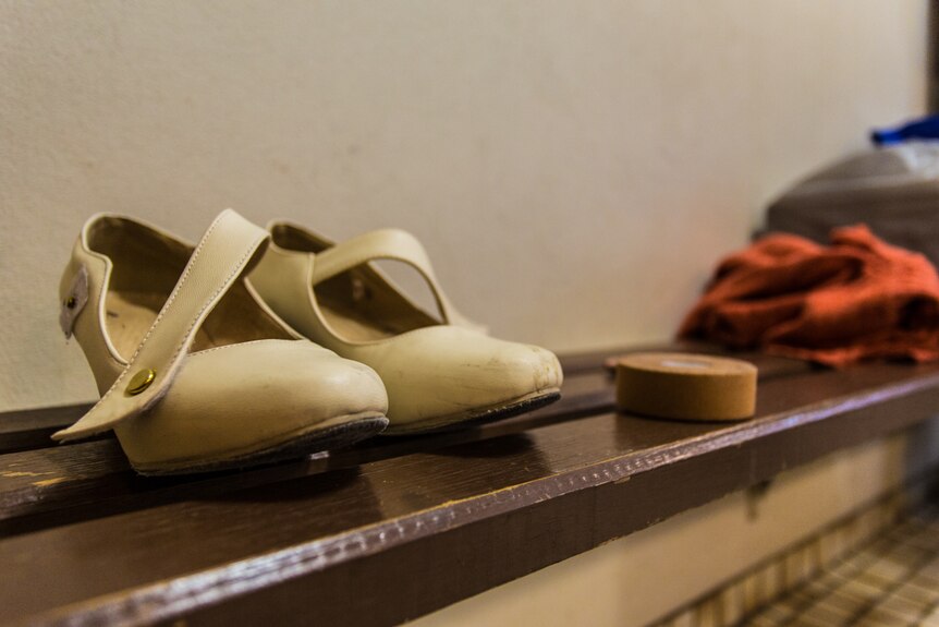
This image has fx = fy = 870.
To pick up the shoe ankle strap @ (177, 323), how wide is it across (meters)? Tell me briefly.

I'd say 0.023 m.

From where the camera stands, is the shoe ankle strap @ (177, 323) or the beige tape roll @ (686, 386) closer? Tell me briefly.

Closer: the shoe ankle strap

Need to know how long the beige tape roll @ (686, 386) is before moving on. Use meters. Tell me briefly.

I'd say 0.107 m.

